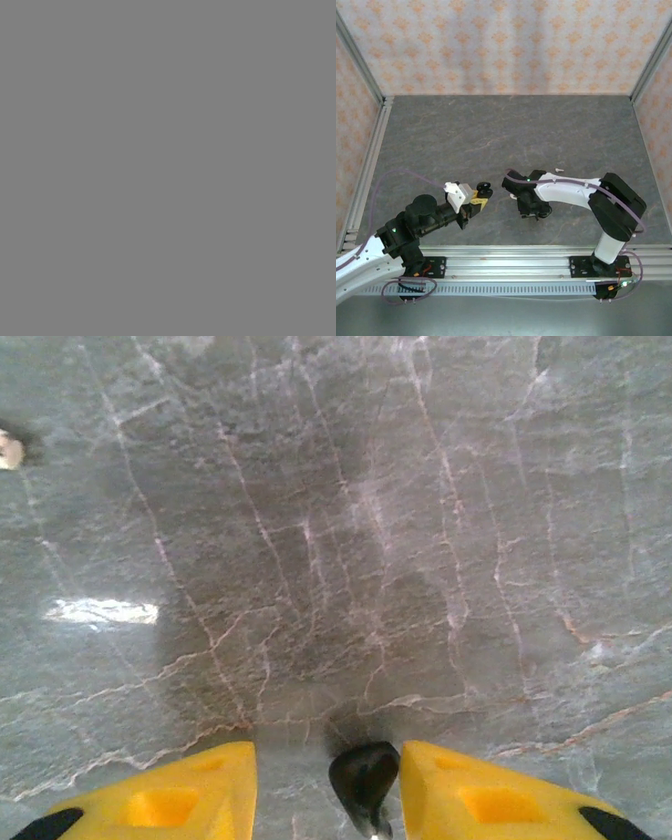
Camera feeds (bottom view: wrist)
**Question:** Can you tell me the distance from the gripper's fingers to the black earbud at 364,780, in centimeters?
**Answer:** 1.0 cm

